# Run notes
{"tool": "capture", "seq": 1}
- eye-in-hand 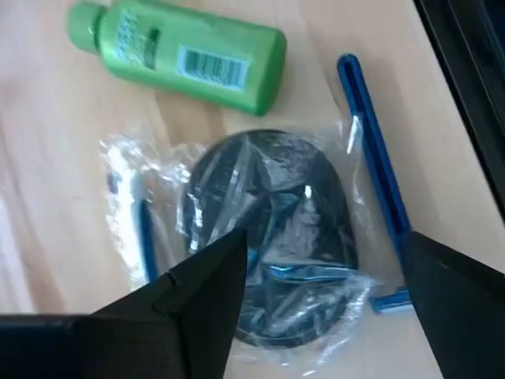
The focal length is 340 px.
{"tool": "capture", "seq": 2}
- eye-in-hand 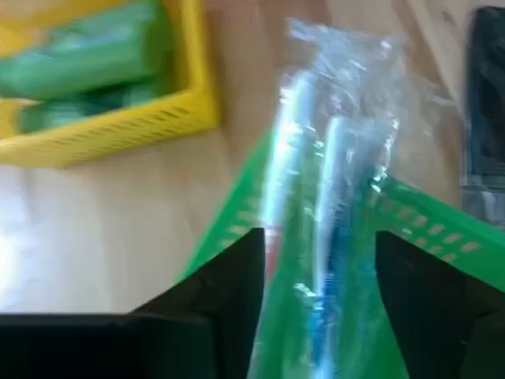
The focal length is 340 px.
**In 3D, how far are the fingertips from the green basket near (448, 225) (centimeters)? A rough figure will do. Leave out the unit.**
5

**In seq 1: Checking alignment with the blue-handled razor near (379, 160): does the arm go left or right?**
right

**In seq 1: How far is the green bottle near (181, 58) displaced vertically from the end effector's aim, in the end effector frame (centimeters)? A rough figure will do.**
up: 6

